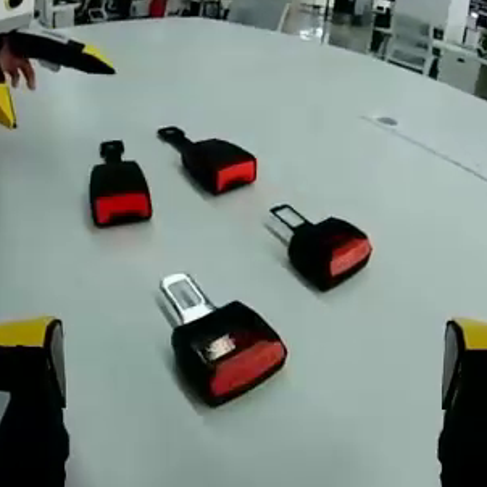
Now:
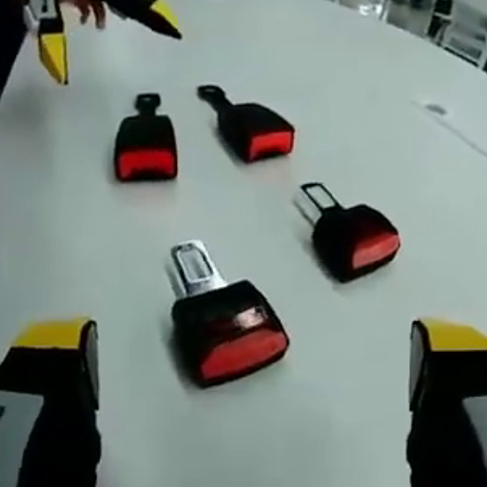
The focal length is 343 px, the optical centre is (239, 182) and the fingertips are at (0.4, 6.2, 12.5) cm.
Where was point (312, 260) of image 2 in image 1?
[291, 275]
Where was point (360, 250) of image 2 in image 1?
[335, 259]
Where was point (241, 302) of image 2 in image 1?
[236, 321]
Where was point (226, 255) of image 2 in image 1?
[212, 282]
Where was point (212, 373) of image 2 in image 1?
[220, 390]
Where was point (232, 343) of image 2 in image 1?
[235, 359]
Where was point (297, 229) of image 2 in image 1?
[273, 249]
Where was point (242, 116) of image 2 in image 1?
[205, 153]
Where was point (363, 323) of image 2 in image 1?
[351, 326]
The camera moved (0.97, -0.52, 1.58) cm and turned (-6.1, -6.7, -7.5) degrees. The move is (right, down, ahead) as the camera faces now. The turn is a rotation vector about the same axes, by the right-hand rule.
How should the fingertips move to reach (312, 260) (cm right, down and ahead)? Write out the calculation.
Match in image 1: (291, 275)
Lens distortion: too large to triangulate
Depth ≈ 23.9 cm
Right of the camera ≈ 5.2 cm
Down from the camera ≈ 5.6 cm
From the fingertips = (right, down, depth) − fingertips = (5.2, 5.6, 23.9) − (0.4, 6.2, 12.5) = (4.8, -0.6, 11.4) cm
Would closing now pinch that exact spot? no
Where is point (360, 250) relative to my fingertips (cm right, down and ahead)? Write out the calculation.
Match in image 1: (335, 259)
Lens distortion: small
With the camera's turn undone = (335, 259) rotated by (6.1, 6.7, 7.5) degrees = (368, 238)
Shift in y = 238 − 250 = -12 px
Pixels from centre = 238 − 182 = 56 px
Depth = (focal length × move down − pixels from centre × move ahead) ÷ shift = (343 × (-0.52) − 56 × 1.58) ÷ (-12) = (-178.36 − 88.48) ÷ (-12) = -266.84 ÷ (-12) = 22.2 cm
Right of the camera ≈ 8.3 cm
Down from the camera ≈ 4.7 cm
From the fingertips = (right, down, depth) − fingertips = (8.3, 4.7, 22.2) − (0.4, 6.2, 12.5) = (7.9, -1.5, 9.7) cm
Would closing now pinch that exact spot? no
